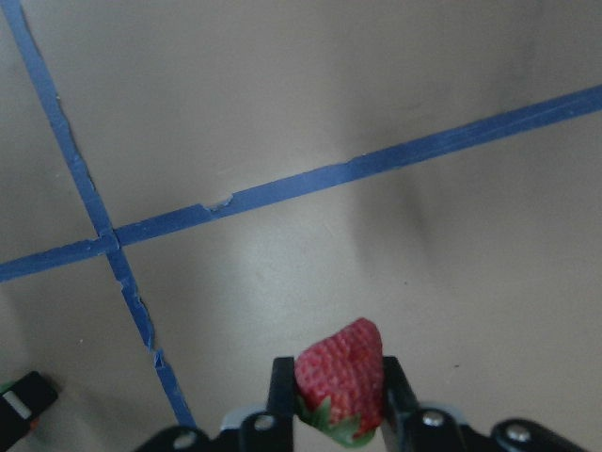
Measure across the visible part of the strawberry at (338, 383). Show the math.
True size ≈ 2.6 cm
Edges: (297, 386), (382, 380)
Size in the image = √((382 − 297)² + (386 − 380)²) = 85 px
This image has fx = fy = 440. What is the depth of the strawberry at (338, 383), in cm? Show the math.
Distance from the camera = focal length × true size / size in the image = 440 × 2.6 / 85 = 13.5 cm
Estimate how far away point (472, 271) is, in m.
0.202
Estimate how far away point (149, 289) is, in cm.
22.7
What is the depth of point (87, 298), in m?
0.233
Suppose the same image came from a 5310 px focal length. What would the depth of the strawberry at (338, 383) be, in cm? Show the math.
Distance from the camera = focal length × true size / size in the image = 5310 × 2.6 / 85 = 162.4 cm
